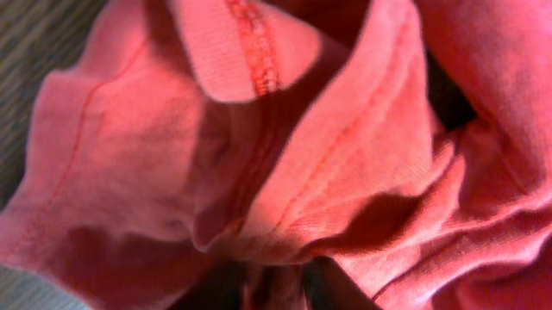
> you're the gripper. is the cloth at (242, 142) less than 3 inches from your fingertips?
Yep
